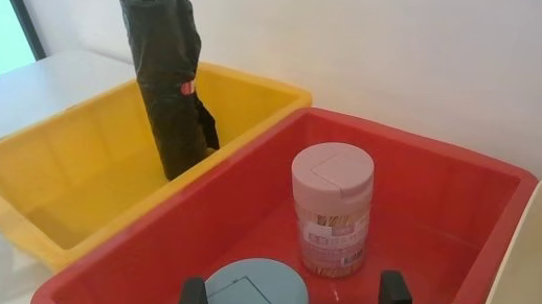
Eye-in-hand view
Length of the pink jar (longest side)?
Answer:
around 9.0 cm
Edge to edge, how wide is the pink jar?
Answer:
around 4.5 cm
